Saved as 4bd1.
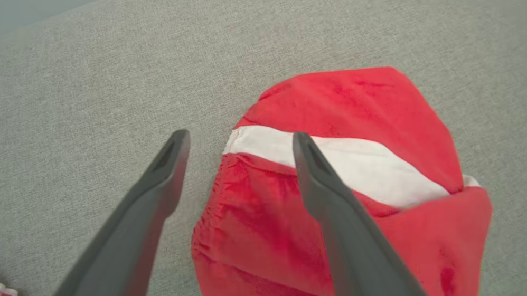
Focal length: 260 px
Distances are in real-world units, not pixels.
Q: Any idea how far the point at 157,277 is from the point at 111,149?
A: It's about 109 mm.
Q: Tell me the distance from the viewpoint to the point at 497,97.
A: 247 mm from the camera.
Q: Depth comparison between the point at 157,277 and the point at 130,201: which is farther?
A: The more distant is the point at 157,277.
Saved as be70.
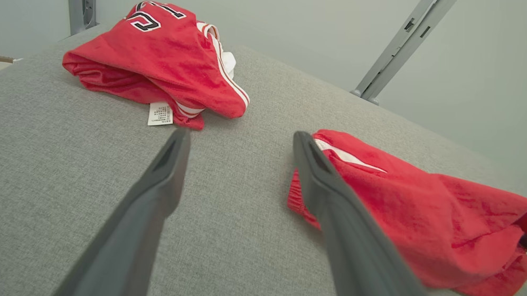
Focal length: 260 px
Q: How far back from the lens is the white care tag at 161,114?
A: The white care tag at 161,114 sits about 262 mm away.
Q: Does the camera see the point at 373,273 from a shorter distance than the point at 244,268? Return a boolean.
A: True
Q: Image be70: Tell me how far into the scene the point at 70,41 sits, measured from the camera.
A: Somewhere near 322 mm.
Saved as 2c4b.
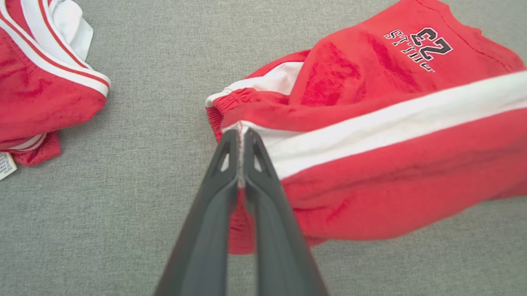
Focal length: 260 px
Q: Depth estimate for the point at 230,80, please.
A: It's about 236 mm away.
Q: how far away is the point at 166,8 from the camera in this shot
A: Depth: 265 mm.
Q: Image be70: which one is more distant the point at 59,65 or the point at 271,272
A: The point at 59,65.
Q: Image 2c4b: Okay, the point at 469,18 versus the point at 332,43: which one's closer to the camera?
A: The point at 332,43 is nearer the lens.
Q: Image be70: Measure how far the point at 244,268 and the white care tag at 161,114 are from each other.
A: It comes to 167 mm.
